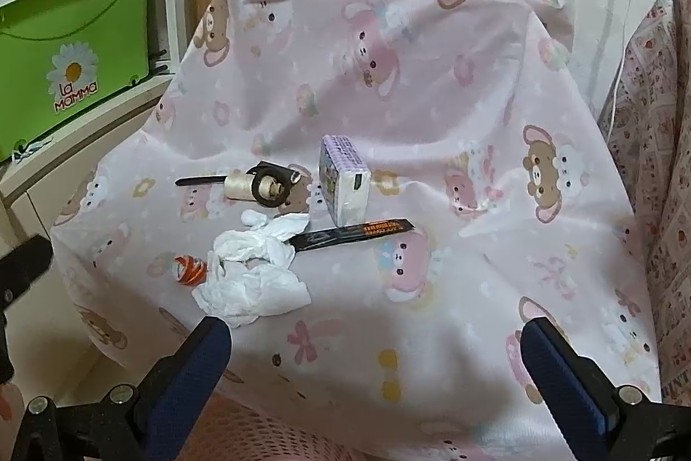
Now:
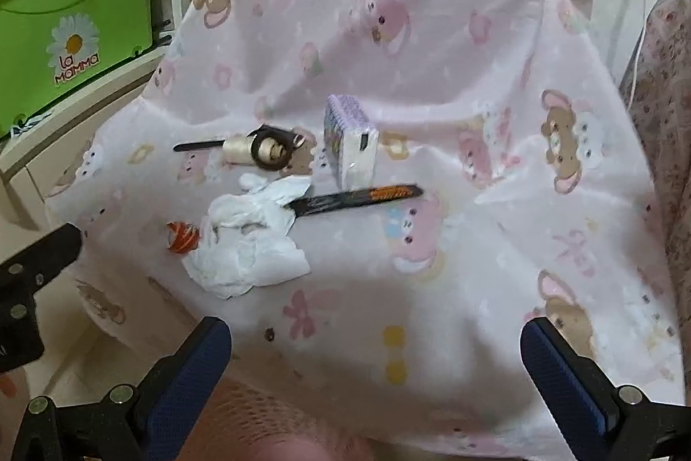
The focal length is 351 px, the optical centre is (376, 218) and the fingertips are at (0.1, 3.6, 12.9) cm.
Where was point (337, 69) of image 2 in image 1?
[331, 110]
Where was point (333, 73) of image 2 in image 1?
[328, 113]
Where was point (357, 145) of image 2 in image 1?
[352, 185]
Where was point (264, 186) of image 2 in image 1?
[265, 222]
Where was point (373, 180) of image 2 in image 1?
[366, 216]
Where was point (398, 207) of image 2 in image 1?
[390, 241]
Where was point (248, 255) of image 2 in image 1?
[254, 287]
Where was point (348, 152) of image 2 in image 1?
[343, 191]
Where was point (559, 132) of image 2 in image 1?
[540, 165]
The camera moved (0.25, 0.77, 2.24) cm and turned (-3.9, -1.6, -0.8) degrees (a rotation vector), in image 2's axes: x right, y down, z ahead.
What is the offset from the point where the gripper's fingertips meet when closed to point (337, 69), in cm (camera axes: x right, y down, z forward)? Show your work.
Match in image 1: (331, 110)
Lens distortion: too large to triangulate
Depth by eye ≈ 29.0 cm
Right of the camera ≈ -3.5 cm
Down from the camera ≈ -13.2 cm
From the fingertips = (right, down, depth) − fingertips = (-3.5, -13.2, 29.0) − (0.1, 3.6, 12.9) = (-3.6, -16.8, 16.1) cm
Between the fingers? no
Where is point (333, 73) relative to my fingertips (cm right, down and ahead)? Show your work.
Match in image 1: (328, 113)
Lens distortion: too large to triangulate
Depth by eye ≈ 29.3 cm
Right of the camera ≈ -3.8 cm
Down from the camera ≈ -13.0 cm
From the fingertips = (right, down, depth) − fingertips = (-3.8, -13.0, 29.3) − (0.1, 3.6, 12.9) = (-3.9, -16.6, 16.4) cm
Between the fingers? no
